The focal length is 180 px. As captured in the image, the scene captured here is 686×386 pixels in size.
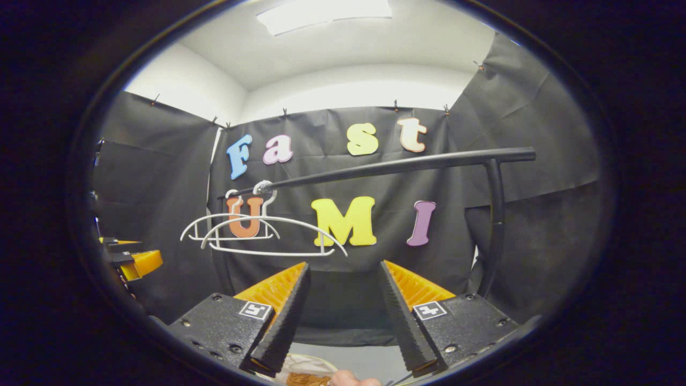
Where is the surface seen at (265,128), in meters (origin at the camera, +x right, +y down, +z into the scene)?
(-0.543, -0.537, 1.002)

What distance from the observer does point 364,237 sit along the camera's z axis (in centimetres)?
90.0

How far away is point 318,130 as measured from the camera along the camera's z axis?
101.2 cm

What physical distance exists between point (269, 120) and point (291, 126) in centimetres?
20.4

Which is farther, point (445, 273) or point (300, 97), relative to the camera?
point (300, 97)

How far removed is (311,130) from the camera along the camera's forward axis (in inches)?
39.76

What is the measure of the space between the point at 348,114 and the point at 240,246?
1.164 metres

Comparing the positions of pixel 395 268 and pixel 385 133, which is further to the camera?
pixel 385 133

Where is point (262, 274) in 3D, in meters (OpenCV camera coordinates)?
(-0.465, 0.498, 0.804)

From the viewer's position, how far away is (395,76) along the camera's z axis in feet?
4.487

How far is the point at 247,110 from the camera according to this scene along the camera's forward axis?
145.7cm

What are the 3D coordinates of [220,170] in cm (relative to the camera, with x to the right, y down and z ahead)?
(-79.8, -19.6, 87.4)

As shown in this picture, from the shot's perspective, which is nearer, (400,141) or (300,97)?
(400,141)

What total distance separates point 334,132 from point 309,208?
56.1 centimetres

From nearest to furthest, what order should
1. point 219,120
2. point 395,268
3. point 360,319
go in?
1. point 395,268
2. point 360,319
3. point 219,120

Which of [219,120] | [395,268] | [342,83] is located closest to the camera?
[395,268]

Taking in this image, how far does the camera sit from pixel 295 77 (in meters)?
1.523

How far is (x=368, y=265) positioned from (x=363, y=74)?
2007 millimetres

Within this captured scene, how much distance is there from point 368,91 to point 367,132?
2.431 ft

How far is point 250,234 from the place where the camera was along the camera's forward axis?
808 mm

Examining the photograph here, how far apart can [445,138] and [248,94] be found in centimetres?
222.6

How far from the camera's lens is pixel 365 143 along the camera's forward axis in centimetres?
102.0

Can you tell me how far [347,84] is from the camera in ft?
4.540
